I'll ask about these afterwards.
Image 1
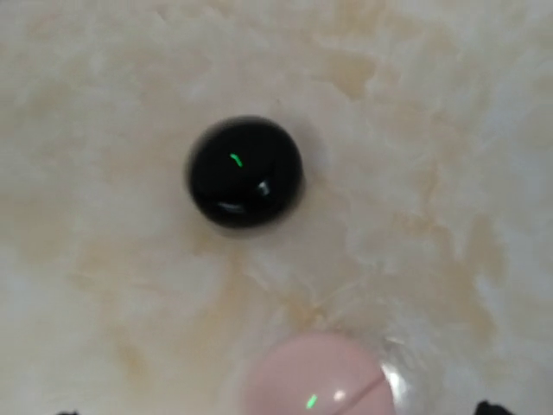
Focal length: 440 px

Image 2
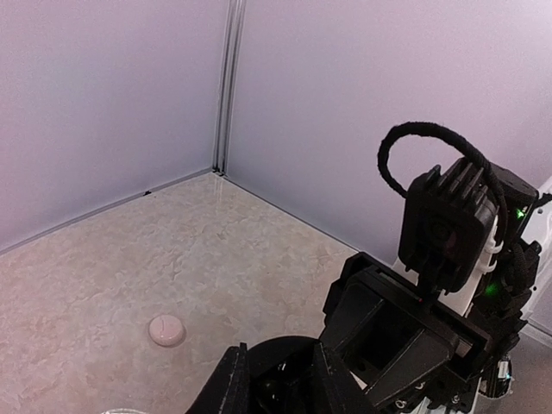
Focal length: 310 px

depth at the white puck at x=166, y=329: 0.380m
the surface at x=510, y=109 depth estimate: 0.414m
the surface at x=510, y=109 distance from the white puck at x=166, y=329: 0.668m
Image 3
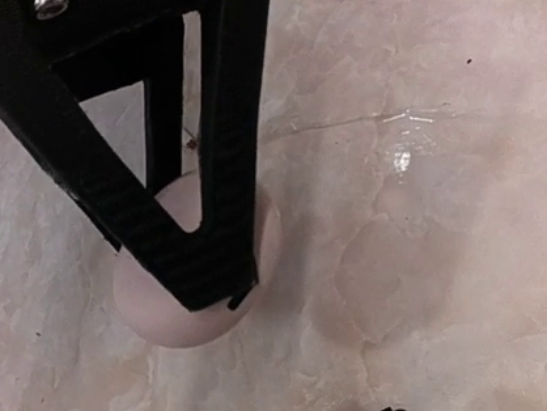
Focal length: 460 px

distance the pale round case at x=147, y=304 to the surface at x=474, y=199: 0.121m
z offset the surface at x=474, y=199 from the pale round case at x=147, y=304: 0.060m
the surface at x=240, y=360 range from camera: 0.183m
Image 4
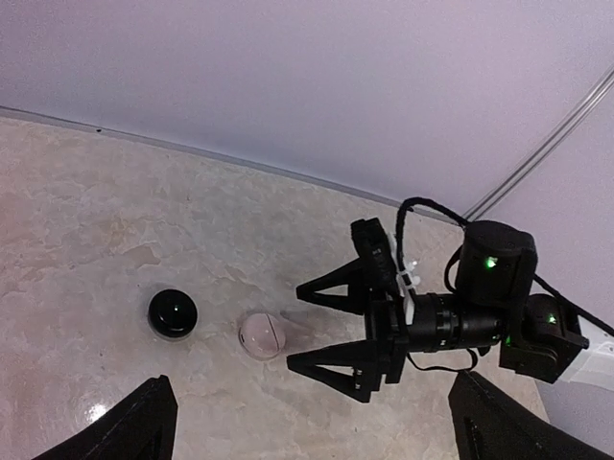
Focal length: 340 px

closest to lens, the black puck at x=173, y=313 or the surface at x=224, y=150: the black puck at x=173, y=313
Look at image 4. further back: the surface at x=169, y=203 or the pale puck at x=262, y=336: the surface at x=169, y=203
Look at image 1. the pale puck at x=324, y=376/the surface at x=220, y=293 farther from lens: the surface at x=220, y=293
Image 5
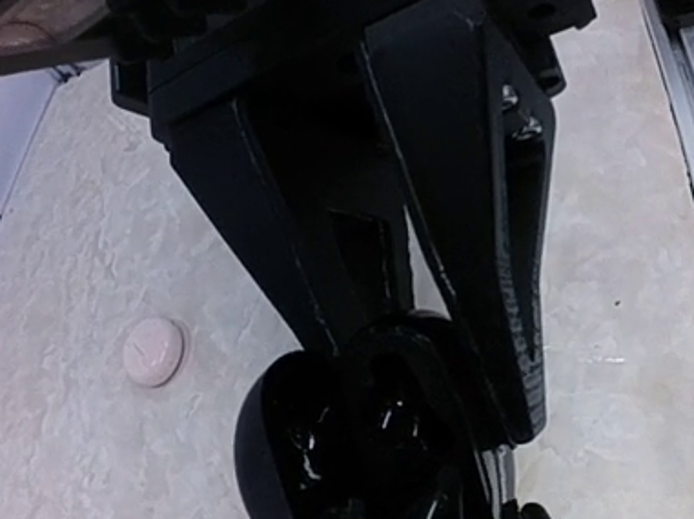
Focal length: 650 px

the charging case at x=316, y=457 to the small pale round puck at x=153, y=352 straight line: 0.341m
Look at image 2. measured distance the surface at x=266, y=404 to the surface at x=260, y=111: 0.748m
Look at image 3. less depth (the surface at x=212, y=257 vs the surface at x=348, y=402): the surface at x=212, y=257
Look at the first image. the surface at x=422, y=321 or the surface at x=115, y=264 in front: the surface at x=422, y=321
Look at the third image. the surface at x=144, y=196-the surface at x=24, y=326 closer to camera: the surface at x=144, y=196
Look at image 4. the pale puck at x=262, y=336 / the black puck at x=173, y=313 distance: 0.095m
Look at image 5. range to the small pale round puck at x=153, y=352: 0.419m
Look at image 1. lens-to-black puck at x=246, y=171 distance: 0.171m
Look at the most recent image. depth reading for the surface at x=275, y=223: 0.115m
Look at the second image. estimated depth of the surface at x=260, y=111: 0.768m
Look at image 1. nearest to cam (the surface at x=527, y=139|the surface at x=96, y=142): the surface at x=527, y=139
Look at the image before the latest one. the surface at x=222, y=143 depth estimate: 0.530m
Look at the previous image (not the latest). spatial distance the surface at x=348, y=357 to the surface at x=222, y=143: 0.404m
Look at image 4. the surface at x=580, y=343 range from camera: 0.223m
